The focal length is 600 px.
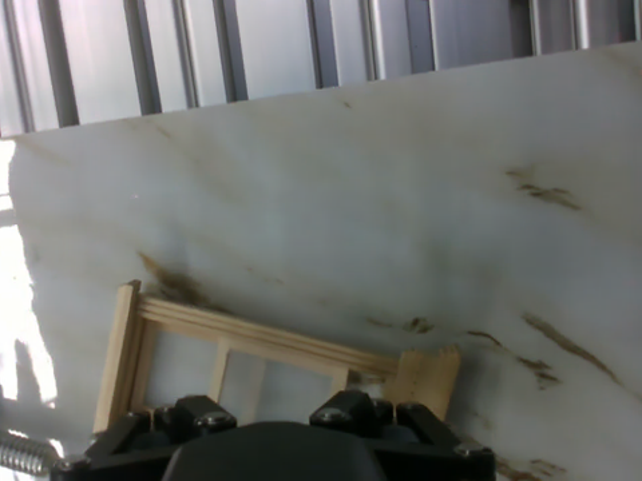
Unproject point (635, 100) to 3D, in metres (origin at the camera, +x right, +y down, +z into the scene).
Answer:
(0.123, -0.055, 0.246)

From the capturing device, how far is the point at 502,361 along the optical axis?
267 millimetres

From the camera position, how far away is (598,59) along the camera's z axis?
24.5cm

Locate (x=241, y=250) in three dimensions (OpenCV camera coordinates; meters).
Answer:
(-0.036, 0.005, 0.270)

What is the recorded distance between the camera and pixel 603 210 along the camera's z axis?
253 mm

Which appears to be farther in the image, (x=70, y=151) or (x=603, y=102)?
(x=70, y=151)

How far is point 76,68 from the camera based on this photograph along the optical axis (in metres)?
0.266

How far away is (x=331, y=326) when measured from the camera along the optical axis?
0.271 m

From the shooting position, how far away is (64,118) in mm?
269

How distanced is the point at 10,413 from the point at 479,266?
235 mm

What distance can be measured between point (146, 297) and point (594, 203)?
191 millimetres

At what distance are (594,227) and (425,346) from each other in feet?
0.277

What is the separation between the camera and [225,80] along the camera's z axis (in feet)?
0.856

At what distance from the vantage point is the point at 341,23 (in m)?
0.253

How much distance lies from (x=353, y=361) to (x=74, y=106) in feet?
0.555

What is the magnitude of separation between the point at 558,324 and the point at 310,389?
110 millimetres

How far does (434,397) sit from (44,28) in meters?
0.233

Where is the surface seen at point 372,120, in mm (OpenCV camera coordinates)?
(22, -50, 256)

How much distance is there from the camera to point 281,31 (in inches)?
10.07
